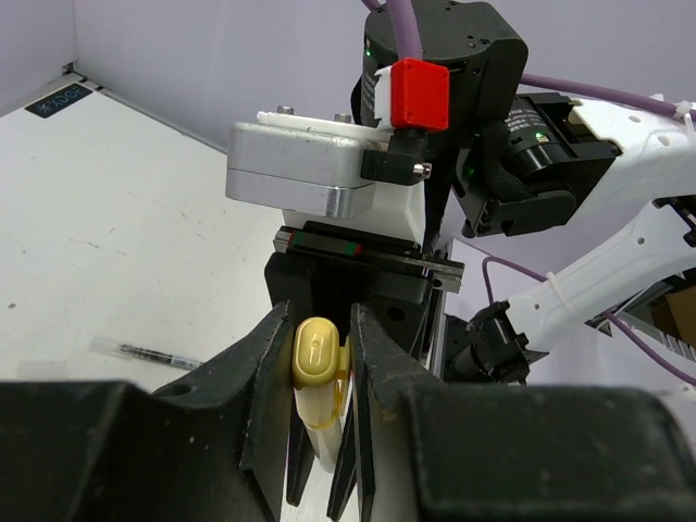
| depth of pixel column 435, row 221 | 8.9 inches |
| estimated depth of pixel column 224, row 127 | 29.7 inches |
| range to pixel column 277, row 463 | 4.3 inches |
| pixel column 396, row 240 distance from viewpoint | 6.8 inches |
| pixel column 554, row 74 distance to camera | 22.7 inches |
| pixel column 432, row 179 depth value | 8.9 inches |
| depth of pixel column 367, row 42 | 7.1 inches |
